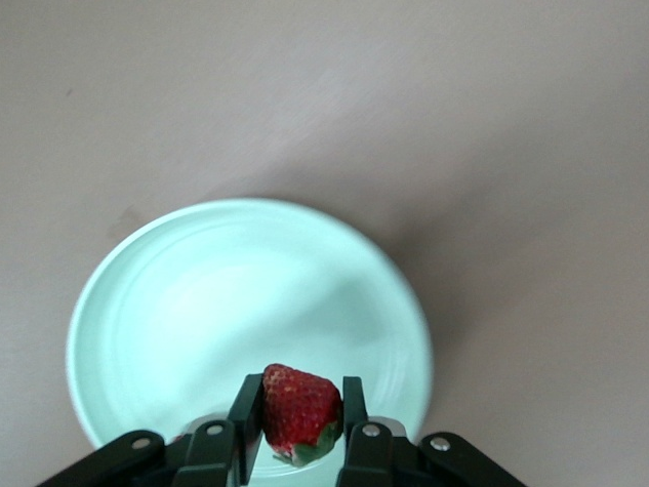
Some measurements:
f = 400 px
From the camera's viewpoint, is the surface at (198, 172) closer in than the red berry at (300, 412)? Nope
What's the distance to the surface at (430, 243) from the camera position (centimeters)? 22.8 centimeters
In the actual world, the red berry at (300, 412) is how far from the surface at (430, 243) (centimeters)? 12.8 centimeters
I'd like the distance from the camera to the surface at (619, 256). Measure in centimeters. 22.9 centimeters
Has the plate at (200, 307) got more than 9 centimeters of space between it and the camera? Yep
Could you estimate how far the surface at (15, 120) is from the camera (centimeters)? 21.6 centimeters
